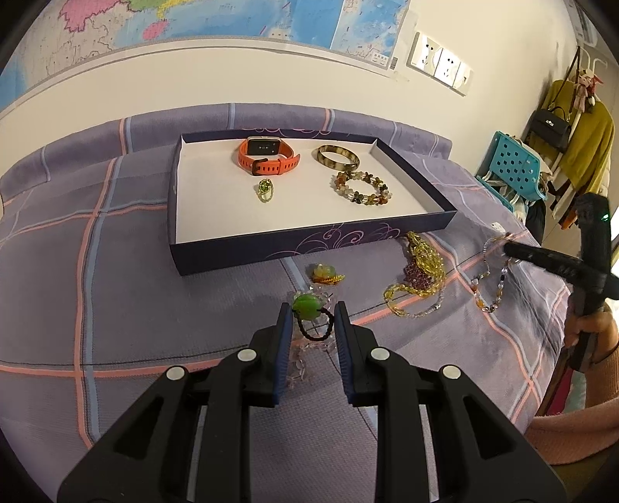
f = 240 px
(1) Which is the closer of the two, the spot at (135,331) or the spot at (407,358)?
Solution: The spot at (135,331)
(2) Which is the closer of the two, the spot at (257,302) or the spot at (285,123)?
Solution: The spot at (257,302)
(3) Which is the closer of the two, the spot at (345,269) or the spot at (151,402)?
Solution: The spot at (151,402)
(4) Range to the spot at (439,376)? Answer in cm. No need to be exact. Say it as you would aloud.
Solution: Six centimetres
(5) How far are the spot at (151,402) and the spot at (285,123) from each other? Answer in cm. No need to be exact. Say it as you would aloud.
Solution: Thirty-nine centimetres
